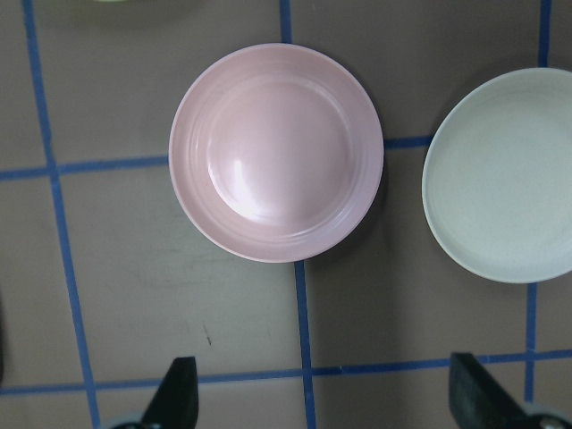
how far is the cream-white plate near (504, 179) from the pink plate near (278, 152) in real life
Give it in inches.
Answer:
8.7 in
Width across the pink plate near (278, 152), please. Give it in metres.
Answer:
0.202 m
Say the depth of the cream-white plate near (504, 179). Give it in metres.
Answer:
0.400 m
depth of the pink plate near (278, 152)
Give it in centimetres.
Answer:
40.5 cm
